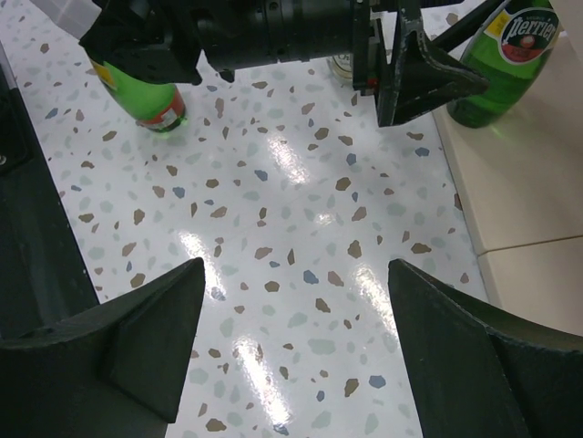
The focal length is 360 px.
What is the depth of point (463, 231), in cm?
38.1
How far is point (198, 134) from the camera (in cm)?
45.6
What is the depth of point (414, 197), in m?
0.40
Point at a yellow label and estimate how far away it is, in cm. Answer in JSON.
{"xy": [104, 73], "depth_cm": 36.2}
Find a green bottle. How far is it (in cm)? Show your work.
Location: (511, 49)
Endpoints: (472, 38), (532, 83)
Size in pixels = sqrt((532 - 472)^2 + (83 - 38)^2) = 75 px
Actual size: about 6.5 cm
Depth = focal length * actual size / size in pixels = 360 * 6.5 / 75 = 31.2 cm
